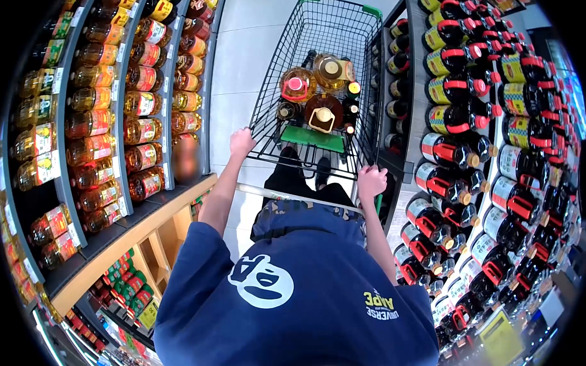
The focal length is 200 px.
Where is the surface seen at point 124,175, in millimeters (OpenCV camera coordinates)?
(-820, -39, 686)

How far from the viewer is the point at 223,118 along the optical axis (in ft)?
4.710

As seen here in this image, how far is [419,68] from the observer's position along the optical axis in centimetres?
49.8

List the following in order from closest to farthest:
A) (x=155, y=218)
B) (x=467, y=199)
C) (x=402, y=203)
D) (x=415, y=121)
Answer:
1. (x=467, y=199)
2. (x=415, y=121)
3. (x=402, y=203)
4. (x=155, y=218)

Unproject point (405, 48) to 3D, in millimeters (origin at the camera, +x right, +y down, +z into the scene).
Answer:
(533, -647, 650)

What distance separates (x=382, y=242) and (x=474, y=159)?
346mm

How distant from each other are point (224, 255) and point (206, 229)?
54 millimetres

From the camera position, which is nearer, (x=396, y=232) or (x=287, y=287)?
(x=287, y=287)

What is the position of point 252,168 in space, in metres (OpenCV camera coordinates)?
(-0.369, -0.133, 1.743)

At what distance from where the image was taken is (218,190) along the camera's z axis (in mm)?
432

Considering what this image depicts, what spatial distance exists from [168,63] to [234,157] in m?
0.944

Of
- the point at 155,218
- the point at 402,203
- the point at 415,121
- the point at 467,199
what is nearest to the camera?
the point at 467,199

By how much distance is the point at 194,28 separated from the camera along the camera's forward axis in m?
0.952

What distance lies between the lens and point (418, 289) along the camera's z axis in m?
0.306

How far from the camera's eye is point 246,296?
0.698 feet

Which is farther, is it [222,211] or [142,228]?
[142,228]

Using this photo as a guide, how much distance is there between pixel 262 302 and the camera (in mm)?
210

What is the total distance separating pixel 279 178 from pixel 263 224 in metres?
0.332

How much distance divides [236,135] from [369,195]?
45.8 centimetres

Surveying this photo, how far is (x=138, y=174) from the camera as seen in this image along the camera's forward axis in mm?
931

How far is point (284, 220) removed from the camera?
512 mm

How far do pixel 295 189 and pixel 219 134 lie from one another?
38.98 inches
